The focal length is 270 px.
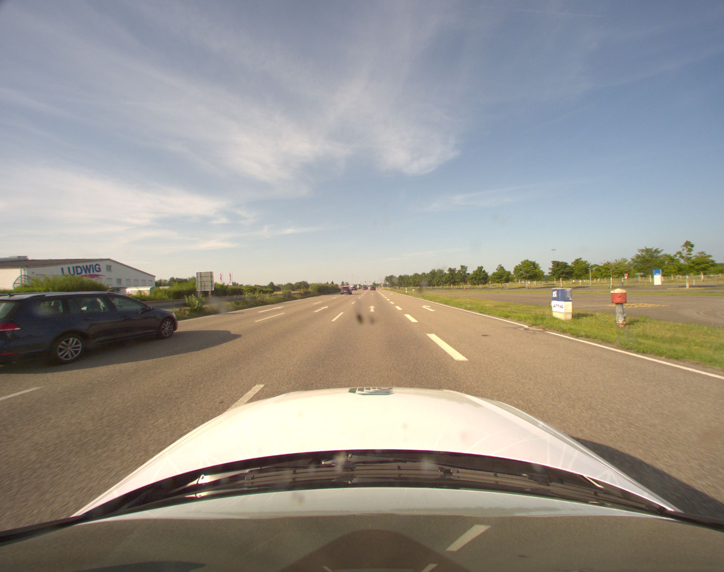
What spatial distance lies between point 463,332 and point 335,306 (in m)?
13.6

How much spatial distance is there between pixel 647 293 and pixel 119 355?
48013 millimetres

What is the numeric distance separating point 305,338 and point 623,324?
1062 cm

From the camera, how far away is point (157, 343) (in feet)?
24.8

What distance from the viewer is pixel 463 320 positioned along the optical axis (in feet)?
38.7

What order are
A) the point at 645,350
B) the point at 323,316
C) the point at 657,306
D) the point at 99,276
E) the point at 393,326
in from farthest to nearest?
1. the point at 99,276
2. the point at 657,306
3. the point at 323,316
4. the point at 393,326
5. the point at 645,350

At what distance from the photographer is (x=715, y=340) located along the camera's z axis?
285 inches

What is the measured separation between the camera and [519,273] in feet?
217

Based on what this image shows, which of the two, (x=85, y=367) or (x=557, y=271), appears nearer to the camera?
(x=85, y=367)

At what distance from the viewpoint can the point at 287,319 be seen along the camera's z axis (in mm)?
12751

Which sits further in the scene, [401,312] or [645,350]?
[401,312]

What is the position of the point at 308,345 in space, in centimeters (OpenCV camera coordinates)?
(-151, 157, 701)

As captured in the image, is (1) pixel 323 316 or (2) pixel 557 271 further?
(2) pixel 557 271

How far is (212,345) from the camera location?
7.38m

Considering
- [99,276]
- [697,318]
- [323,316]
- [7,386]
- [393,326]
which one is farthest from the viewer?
[99,276]

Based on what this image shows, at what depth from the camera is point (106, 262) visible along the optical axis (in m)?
52.1

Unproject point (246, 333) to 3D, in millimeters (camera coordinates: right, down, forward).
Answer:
(-3989, 1613, 8989)

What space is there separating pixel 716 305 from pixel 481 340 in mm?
24995

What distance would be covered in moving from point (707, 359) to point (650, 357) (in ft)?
2.47

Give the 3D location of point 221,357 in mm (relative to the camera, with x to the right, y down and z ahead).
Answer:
(-3188, 1595, 5947)

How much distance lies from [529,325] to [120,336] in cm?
1243

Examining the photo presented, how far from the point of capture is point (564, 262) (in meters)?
54.9

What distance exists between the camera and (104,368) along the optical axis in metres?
5.23
